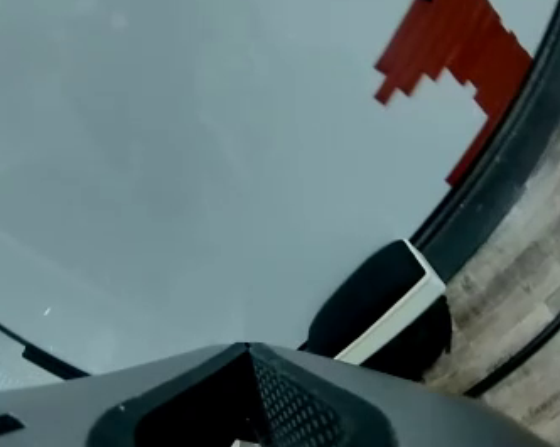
- pixel (350, 100) observed depth (centimeters): 13.1
- pixel (238, 5) z distance from camera (centimeters): 10.2
- viewer distance to pixel (194, 103) (centimeters): 12.2
- camera-to-pixel (370, 130) distance (centimeters): 14.0
- depth of pixel (152, 154) (centimeters): 13.1
- front-most of pixel (56, 59), pixel (156, 382): pixel (156, 382)
- distance from pixel (156, 382) to pixel (194, 103) (centimeters): 12.6
